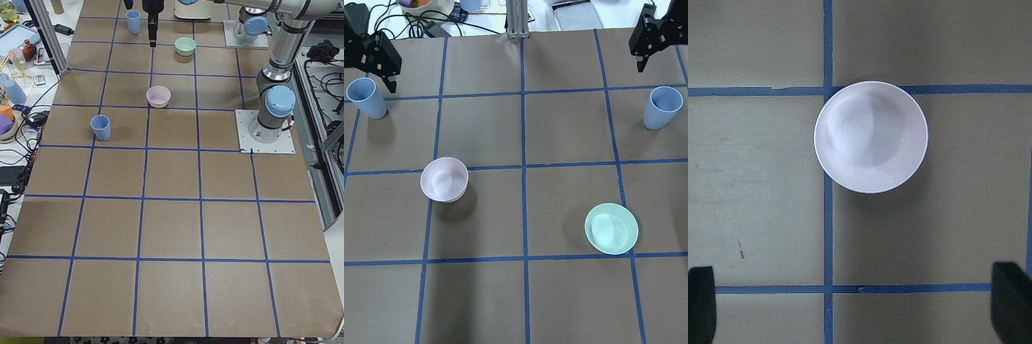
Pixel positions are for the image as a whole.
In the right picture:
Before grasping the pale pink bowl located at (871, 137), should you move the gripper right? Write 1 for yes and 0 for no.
1
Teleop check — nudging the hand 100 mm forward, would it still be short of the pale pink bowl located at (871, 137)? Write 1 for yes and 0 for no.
1
